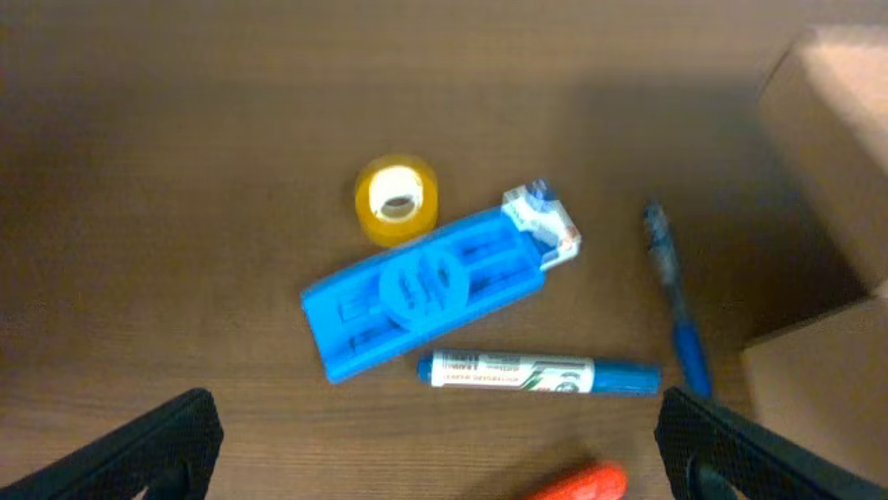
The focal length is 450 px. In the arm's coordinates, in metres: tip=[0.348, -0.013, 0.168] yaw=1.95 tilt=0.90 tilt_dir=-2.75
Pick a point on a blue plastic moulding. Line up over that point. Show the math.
Blue plastic moulding: pixel (426, 286)
Spot straight below the gripper: (444, 446)
Offset right in the picture ≈ -0.011 m
Offset up in the picture ≈ 0.087 m
Picture right, in the arm's axes = (cos(yaw), sin(yaw)) = (cos(1.95), sin(1.95)) = (-0.370, 0.929)
Picture up, in the arm's axes = (-sin(yaw), cos(yaw)) = (-0.929, -0.370)
Move = offset right × picture right + offset up × picture up = -0.011 × (-0.370, 0.929) + 0.087 × (-0.929, -0.370) = (-0.077, -0.042) m
Goal = tip + move = (0.348, -0.013) + (-0.077, -0.042) = (0.271, -0.055) m
Length of the move = √((-0.077)² + (-0.042)²) = 0.088 m
Lined up already (within 0.02 m)? 0.088 ≥ 0.02, so no
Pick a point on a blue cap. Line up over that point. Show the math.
Blue cap: pixel (627, 379)
Spot straight below the gripper: (444, 446)
Offset right in the picture ≈ 0.107 m
Offset up in the picture ≈ 0.036 m
Picture right, in the arm's axes = (cos(yaw), sin(yaw)) = (cos(1.95), sin(1.95)) = (-0.370, 0.929)
Picture up, in the arm's axes = (-sin(yaw), cos(yaw)) = (-0.929, -0.370)
Move = offset right × picture right + offset up × picture up = 0.107 × (-0.370, 0.929) + 0.036 × (-0.929, -0.370) = (-0.073, 0.086) m
Goal = tip + move = (0.348, -0.013) + (-0.073, 0.086) = (0.275, 0.073) m
Length of the move = √((-0.073)² + 0.086²) = 0.113 m
Lined up already (within 0.02 m)? 0.113 ≥ 0.02, so no
